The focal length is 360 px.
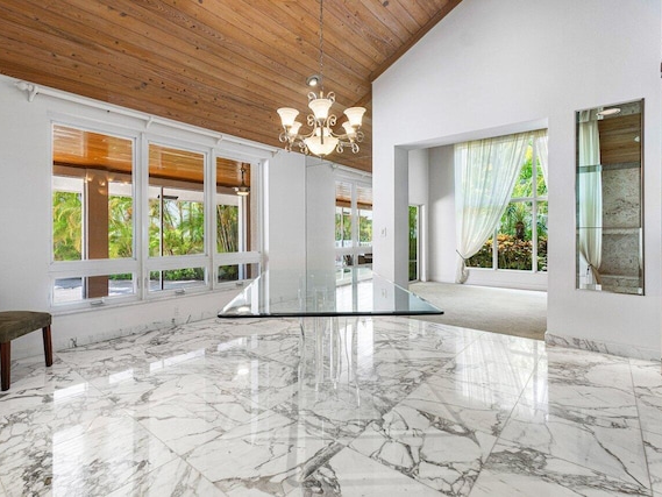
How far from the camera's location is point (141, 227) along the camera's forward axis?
13.5 feet

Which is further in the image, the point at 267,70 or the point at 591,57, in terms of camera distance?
the point at 267,70

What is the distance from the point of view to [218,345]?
11.9 feet

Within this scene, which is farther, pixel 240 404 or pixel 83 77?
pixel 83 77

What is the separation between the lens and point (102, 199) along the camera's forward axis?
384 cm

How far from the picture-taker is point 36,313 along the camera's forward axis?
2.87 meters

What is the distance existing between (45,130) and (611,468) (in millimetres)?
4800

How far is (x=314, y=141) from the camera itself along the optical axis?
302 centimetres

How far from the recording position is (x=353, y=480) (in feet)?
5.22

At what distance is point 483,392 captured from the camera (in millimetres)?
2476

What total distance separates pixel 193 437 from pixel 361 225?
4520mm

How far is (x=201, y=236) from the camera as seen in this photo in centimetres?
481

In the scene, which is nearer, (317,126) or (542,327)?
(317,126)

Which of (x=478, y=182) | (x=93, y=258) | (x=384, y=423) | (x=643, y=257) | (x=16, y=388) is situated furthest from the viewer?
(x=478, y=182)

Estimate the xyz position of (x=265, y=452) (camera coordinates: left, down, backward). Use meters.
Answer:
(0.33, 1.03, -1.79)

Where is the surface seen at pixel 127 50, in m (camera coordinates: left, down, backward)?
(1.83, -1.77, -3.16)

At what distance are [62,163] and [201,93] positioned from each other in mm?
1601

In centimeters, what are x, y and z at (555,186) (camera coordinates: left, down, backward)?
(-221, -61, -355)

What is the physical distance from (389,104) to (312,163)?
1607mm

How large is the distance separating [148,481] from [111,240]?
120 inches

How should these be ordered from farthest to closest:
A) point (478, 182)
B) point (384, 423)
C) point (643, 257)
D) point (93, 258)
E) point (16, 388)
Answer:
1. point (478, 182)
2. point (93, 258)
3. point (643, 257)
4. point (16, 388)
5. point (384, 423)

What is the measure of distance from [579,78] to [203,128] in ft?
13.6

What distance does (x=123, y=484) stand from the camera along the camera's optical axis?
154 centimetres
